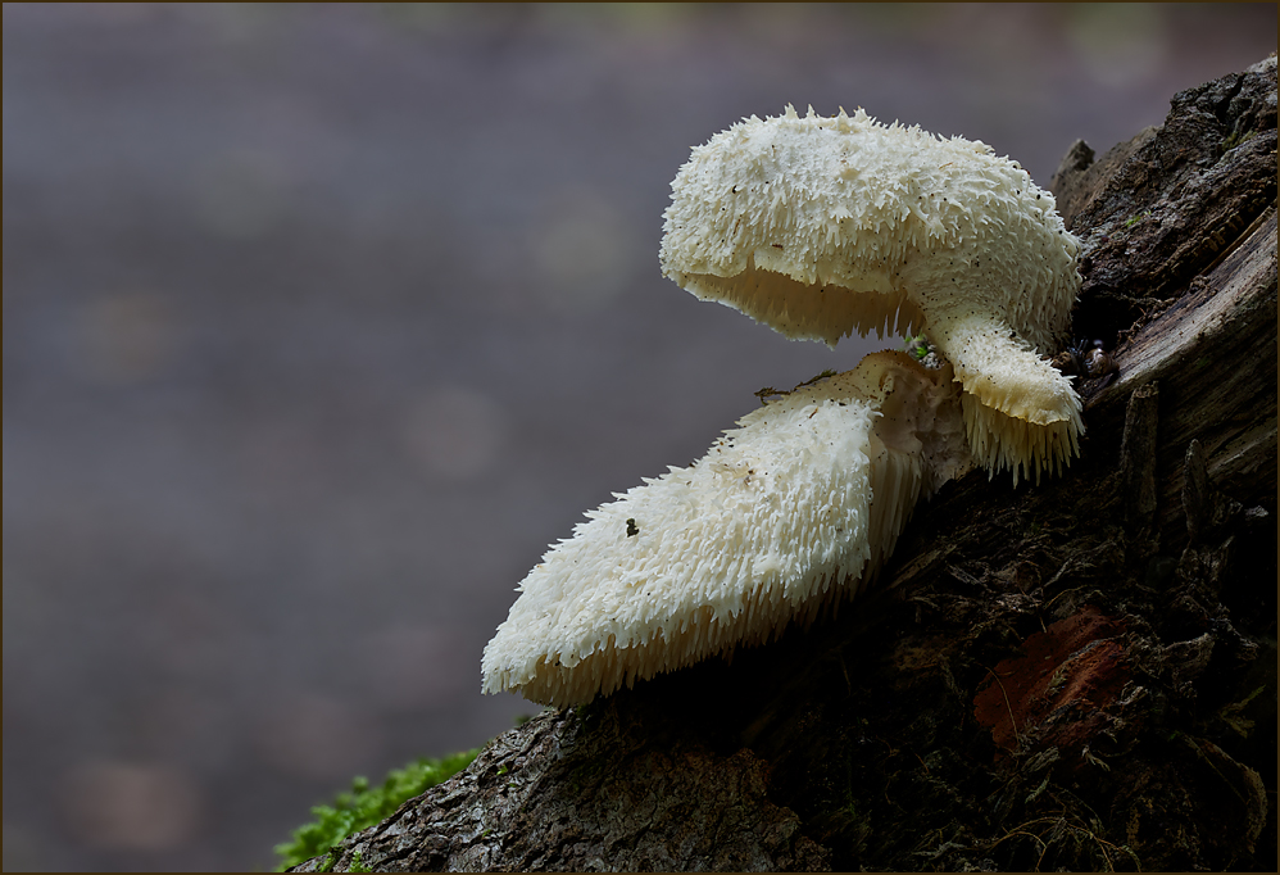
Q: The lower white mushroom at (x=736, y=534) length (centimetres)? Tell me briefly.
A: I'd put the lower white mushroom at (x=736, y=534) at 8.8 cm.
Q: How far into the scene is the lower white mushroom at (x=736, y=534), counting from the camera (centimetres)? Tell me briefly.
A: About 16.5 cm.
